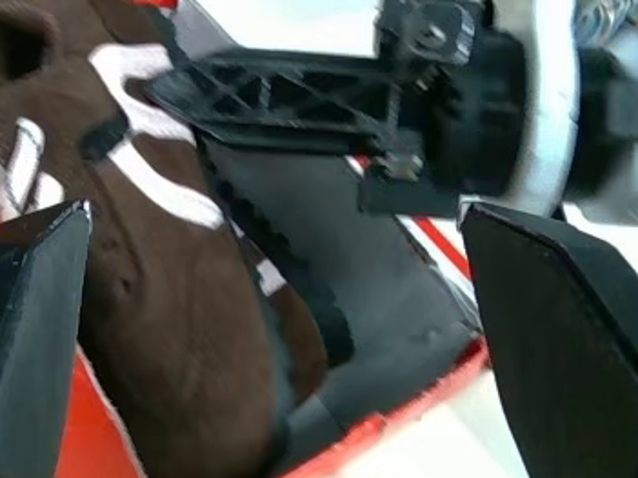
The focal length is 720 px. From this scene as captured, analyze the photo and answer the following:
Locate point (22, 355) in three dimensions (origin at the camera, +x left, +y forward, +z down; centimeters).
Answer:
(2.9, 6.8, 1.1)

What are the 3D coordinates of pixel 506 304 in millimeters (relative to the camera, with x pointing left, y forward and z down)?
(-23, 96, 8)

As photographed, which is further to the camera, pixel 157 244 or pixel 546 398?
pixel 157 244

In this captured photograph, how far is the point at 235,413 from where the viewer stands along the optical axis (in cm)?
17.8

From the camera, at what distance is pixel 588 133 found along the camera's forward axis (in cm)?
19.7

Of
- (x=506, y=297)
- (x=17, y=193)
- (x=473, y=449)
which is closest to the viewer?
(x=506, y=297)

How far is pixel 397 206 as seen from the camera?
0.688 feet

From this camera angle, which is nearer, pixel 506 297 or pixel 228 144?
pixel 506 297

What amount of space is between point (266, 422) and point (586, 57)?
0.125 m

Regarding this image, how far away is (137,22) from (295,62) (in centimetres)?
5.9

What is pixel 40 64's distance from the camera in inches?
7.88

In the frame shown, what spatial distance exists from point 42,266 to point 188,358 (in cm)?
10.3

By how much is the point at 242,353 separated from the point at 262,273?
2.6 cm

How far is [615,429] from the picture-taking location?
0.238 ft

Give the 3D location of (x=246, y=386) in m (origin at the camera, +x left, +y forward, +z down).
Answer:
(0.018, 0.181, 0.036)

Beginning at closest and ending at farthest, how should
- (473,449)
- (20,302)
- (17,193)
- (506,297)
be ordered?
(20,302)
(506,297)
(17,193)
(473,449)

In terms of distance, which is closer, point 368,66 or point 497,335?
point 497,335

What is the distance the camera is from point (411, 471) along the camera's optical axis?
0.963 ft

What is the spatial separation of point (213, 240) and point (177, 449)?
5.3 centimetres

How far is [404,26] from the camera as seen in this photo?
18.3 cm

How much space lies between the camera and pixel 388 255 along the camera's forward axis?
0.234 meters

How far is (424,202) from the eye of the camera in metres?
0.207

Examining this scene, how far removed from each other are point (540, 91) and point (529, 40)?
0.042 ft
